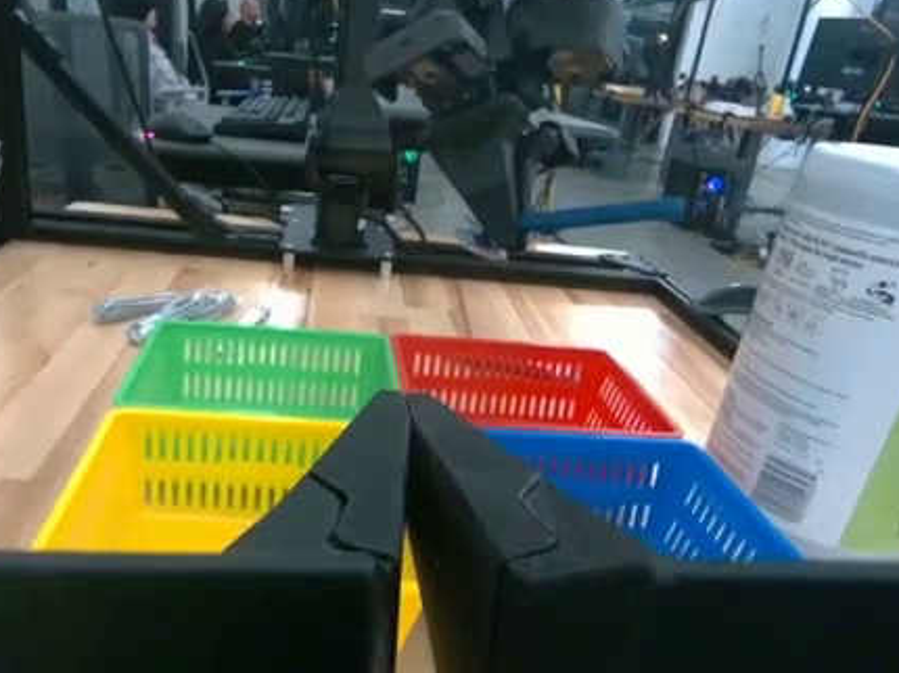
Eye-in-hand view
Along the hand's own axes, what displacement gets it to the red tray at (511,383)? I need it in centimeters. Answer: Move the gripper 9.9 centimeters right, 15.9 centimeters down and 31.9 centimeters forward.
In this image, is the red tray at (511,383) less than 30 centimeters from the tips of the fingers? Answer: Nope.
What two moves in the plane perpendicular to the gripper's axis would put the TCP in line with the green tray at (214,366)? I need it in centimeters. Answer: Shift 10.1 centimeters left and 14.2 centimeters down.
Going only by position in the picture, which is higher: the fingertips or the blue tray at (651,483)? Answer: The fingertips are higher in the picture.
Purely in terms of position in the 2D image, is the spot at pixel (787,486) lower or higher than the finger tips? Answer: In the 2D image, the spot at pixel (787,486) appears lower than the finger tips.
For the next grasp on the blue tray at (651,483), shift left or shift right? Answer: For the blue tray at (651,483), it's right.
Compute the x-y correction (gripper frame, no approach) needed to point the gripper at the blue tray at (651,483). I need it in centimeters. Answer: It's 15.0 centimeters right and 16.1 centimeters down.
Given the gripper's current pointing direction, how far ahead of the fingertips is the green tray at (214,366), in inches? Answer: 12.1 inches from the fingertips.
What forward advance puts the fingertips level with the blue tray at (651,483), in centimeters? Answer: That'd be 20.7 centimeters.
